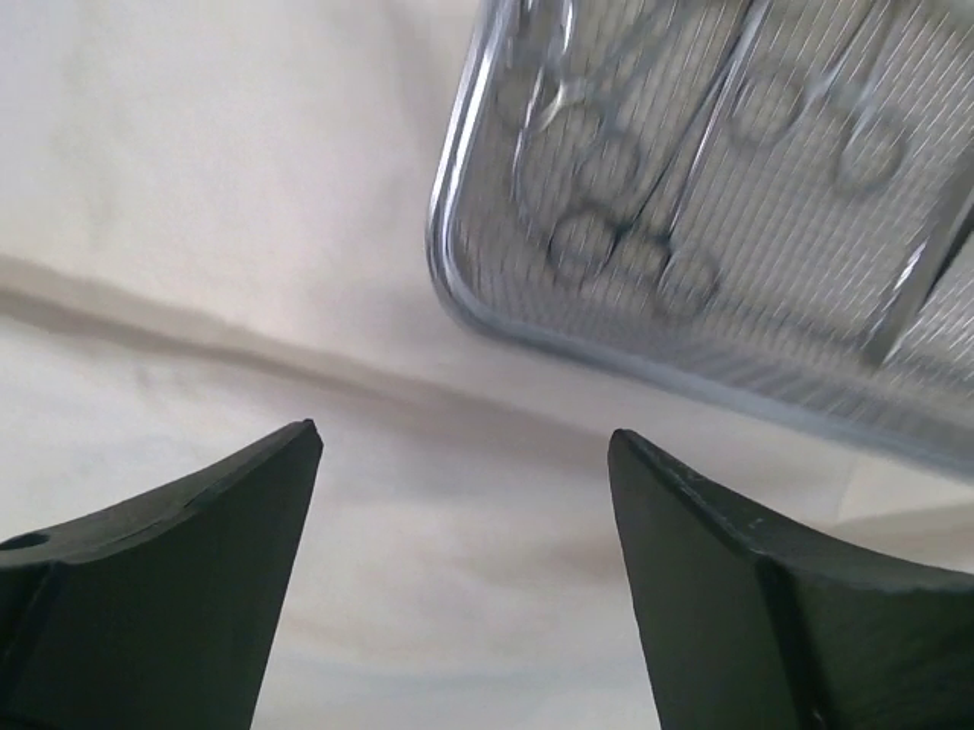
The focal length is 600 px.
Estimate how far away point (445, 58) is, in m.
0.19
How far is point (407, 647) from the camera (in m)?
0.28
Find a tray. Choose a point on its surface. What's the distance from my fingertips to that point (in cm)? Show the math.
Where the fingertips would meet: pixel (461, 439), depth ~ 14.9 cm
Tray: pixel (813, 251), depth ~ 21.9 cm
Ahead = object depth - fingertip depth = 21.9 - 14.9 = 7.0 cm
Right of the fingertips ~ 12.8 cm
Down from the fingertips ~ -6.1 cm
Straight-line distance = sqrt(ahead**2 + right**2 + down**2) = sqrt(7.0**2 + 12.8**2 + (-6.1)**2) = 15.8 cm
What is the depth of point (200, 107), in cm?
19.2
